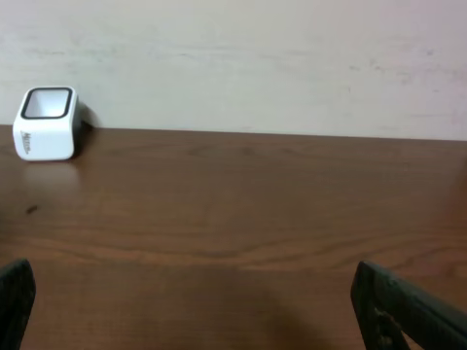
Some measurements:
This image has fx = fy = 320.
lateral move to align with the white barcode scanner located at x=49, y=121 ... 21.5 centimeters to the left
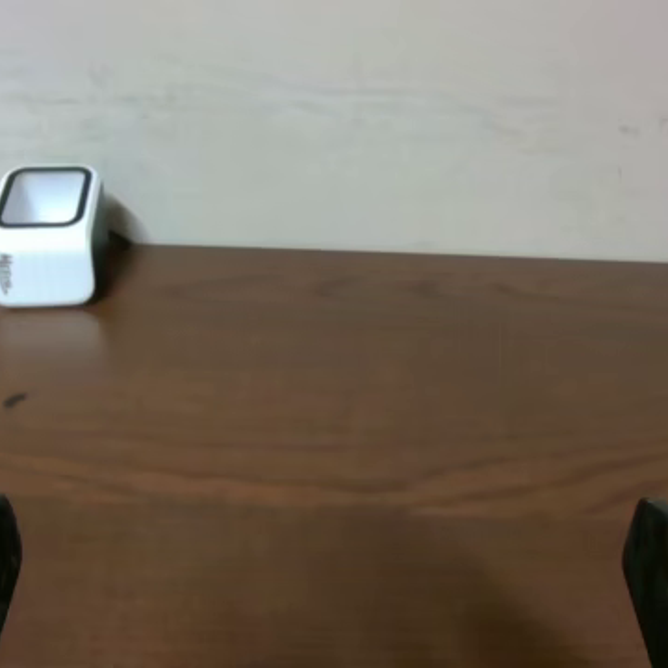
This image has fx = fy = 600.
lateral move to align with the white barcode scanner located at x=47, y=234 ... 21.4 centimeters to the left
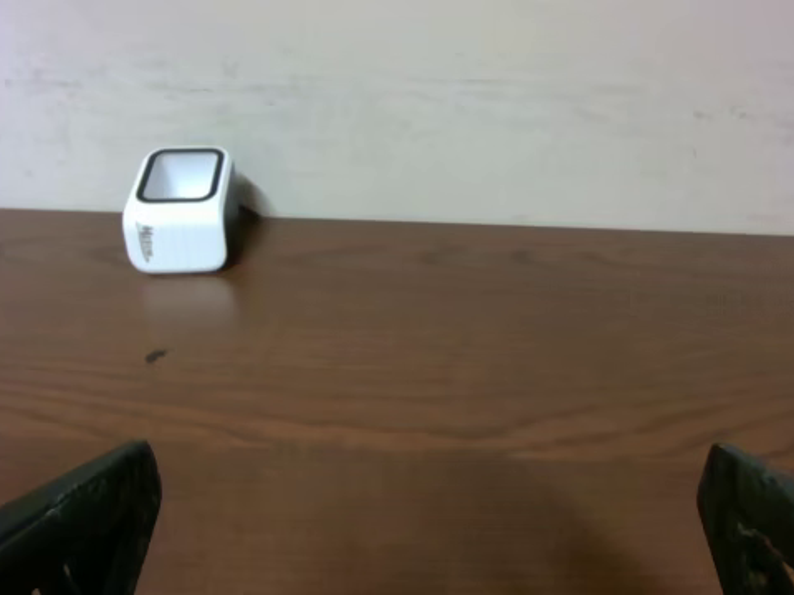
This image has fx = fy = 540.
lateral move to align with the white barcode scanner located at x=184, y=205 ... 21.5 centimeters to the left
